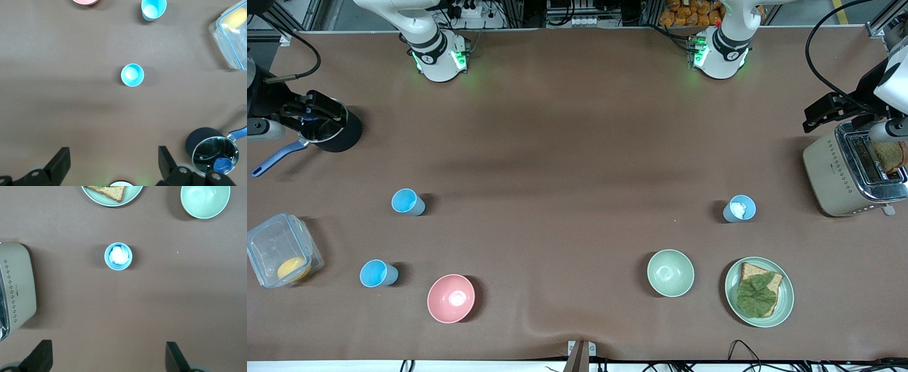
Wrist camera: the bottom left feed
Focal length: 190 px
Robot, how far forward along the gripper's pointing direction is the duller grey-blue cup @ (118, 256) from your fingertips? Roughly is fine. approx. 44 centimetres
